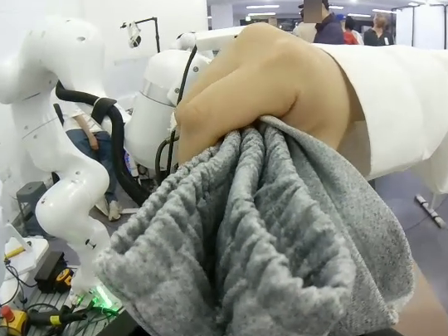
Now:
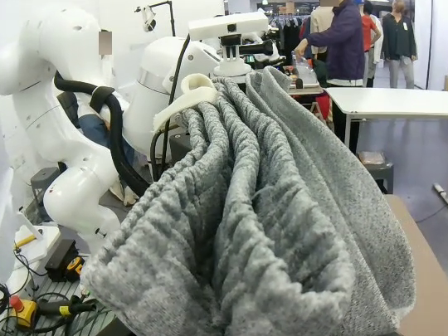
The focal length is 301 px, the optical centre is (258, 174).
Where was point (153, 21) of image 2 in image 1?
[138, 37]
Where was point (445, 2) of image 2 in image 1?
[426, 16]
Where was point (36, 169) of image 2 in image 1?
[21, 183]
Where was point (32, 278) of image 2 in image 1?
[22, 289]
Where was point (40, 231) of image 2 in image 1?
[29, 243]
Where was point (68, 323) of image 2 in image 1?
[58, 333]
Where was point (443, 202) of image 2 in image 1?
[425, 212]
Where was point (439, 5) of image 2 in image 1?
[420, 19]
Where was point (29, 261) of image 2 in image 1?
[19, 272]
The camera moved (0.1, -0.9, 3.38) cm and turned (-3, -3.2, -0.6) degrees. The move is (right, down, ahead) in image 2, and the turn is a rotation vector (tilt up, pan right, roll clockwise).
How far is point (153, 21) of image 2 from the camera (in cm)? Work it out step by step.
Match in image 1: (138, 37)
Lens distortion: too large to triangulate
Estimated depth ≈ 216.8 cm
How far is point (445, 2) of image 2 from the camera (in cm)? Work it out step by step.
Match in image 1: (426, 16)
Lens distortion: too large to triangulate
Estimated depth ≈ 415.2 cm
